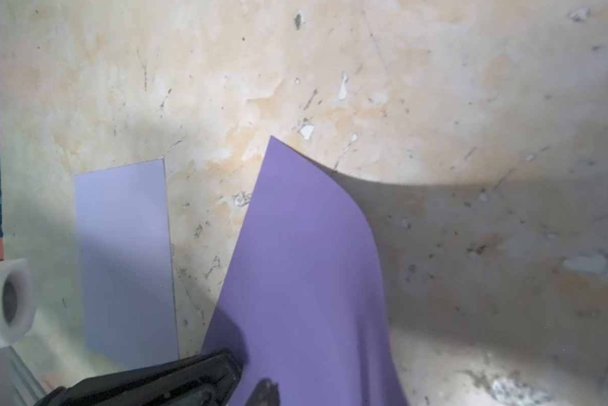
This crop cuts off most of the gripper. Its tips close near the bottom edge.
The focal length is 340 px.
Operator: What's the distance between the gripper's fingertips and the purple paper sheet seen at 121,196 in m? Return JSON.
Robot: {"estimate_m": 0.228}
